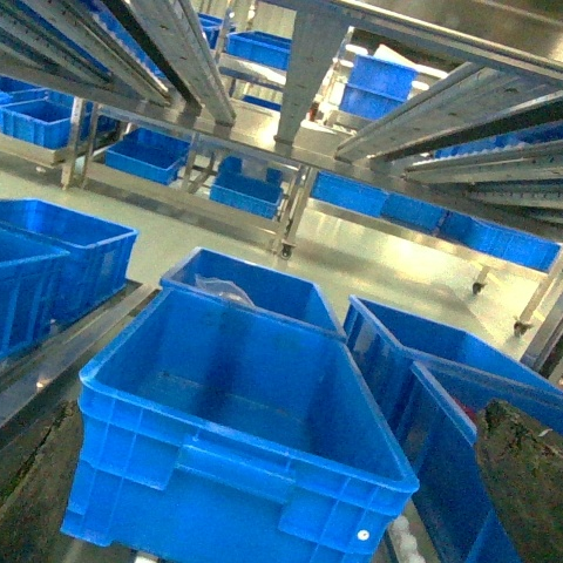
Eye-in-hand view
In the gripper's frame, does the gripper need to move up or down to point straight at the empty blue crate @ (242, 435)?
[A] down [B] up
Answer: A
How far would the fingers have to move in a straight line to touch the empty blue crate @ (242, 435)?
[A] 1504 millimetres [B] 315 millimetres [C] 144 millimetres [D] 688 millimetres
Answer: B
